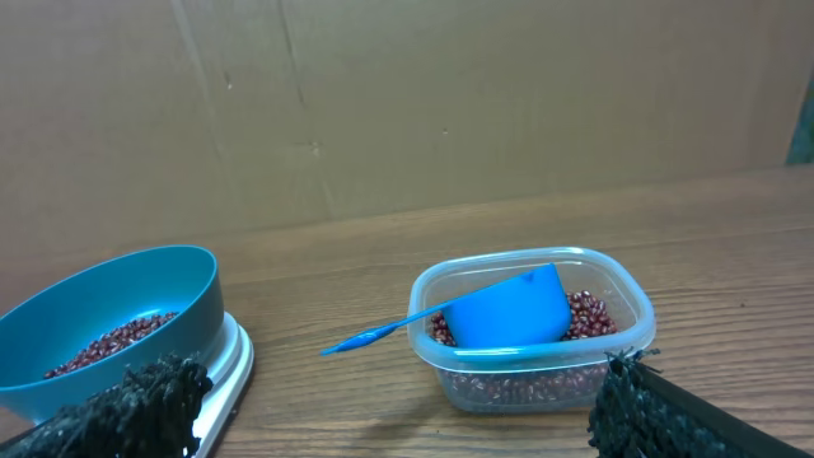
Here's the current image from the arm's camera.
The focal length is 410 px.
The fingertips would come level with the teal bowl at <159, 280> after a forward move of 10.3in.
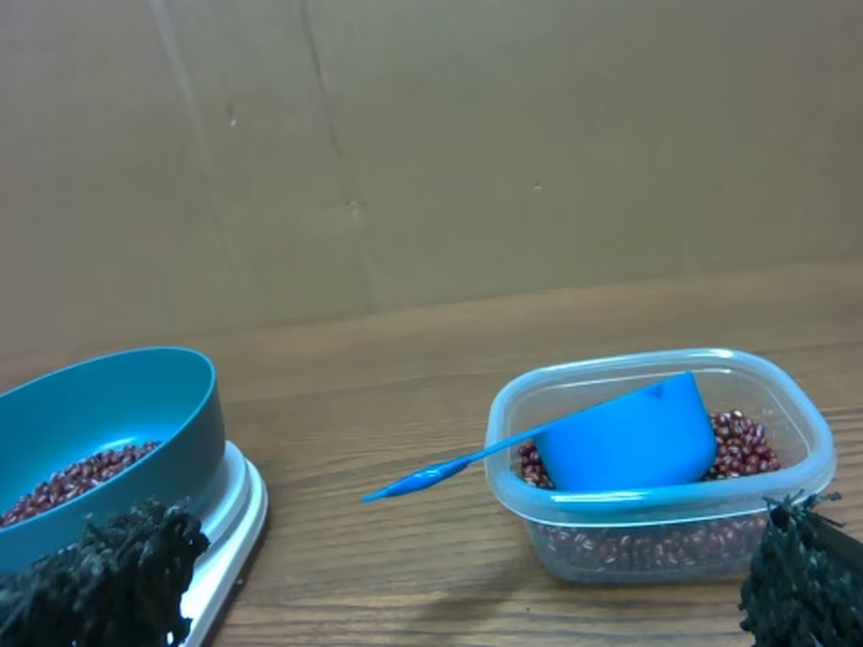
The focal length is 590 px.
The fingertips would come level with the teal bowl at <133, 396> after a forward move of 10.3in.
